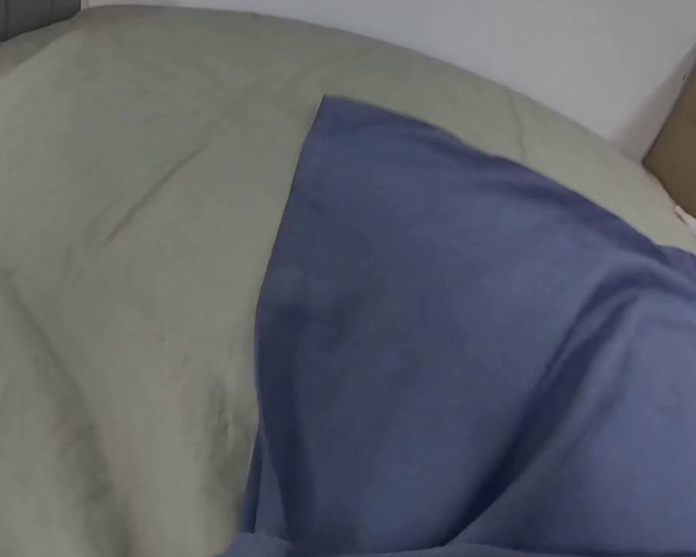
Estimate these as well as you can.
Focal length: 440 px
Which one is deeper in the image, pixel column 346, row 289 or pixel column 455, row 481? pixel column 346, row 289
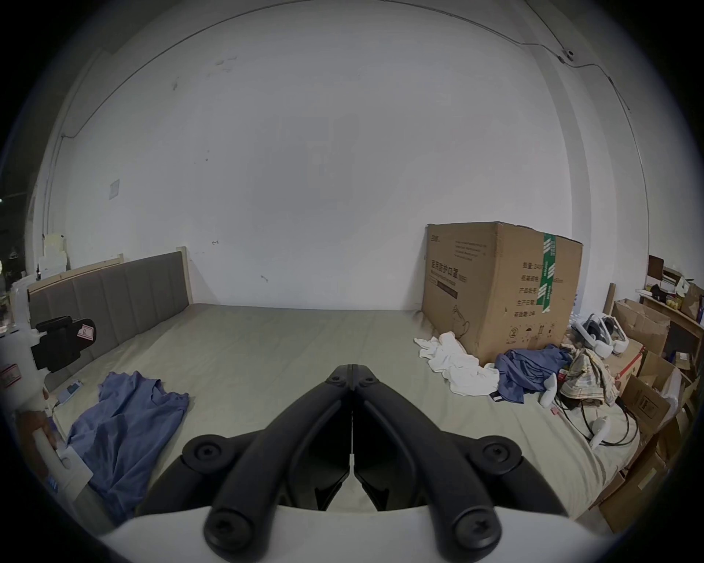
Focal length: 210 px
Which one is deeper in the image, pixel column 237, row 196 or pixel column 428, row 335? pixel column 237, row 196
